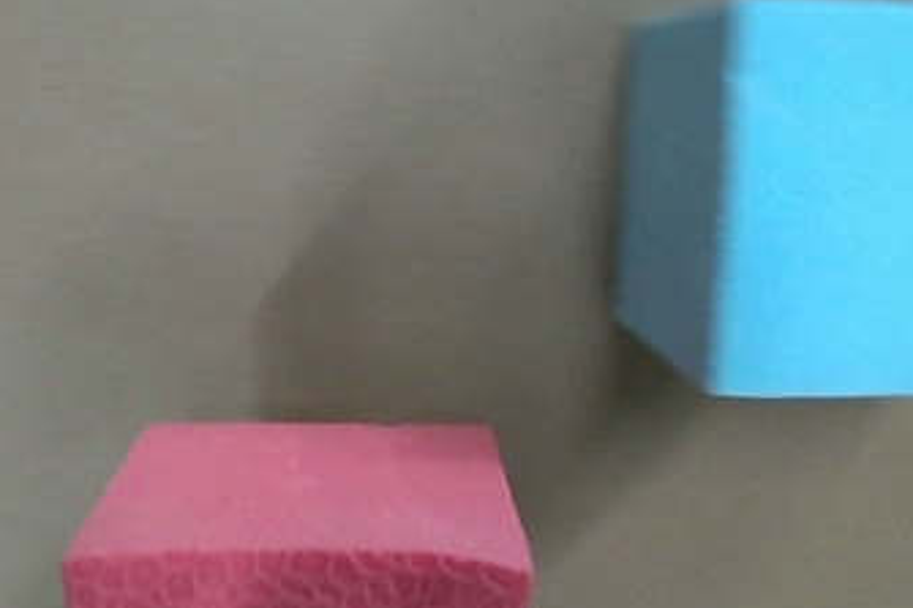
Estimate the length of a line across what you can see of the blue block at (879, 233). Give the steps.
True span ≈ 5.8 cm
Endpoints: (875, 394), (885, 1)
Span in pixels = √((885 - 875)² + (394 - 1)²) = 393 px
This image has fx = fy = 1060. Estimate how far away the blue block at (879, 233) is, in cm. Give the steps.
Depth = focal length · true span / span in pixels = 1060 · 5.8 / 393 = 15.6 cm
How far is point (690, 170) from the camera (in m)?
0.170
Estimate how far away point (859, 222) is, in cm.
15.4
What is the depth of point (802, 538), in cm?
22.3
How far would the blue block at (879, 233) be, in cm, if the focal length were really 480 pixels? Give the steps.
Depth = focal length · true span / span in pixels = 480 · 5.8 / 393 = 7.1 cm
